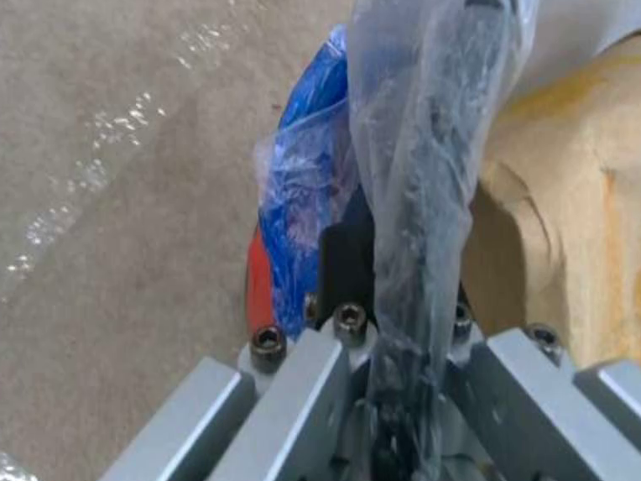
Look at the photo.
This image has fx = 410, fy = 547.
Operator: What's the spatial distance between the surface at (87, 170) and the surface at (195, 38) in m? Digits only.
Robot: 0.155
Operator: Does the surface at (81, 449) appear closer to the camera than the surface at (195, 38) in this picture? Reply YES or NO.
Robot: YES
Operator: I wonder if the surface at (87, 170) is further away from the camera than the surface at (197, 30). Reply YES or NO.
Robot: NO
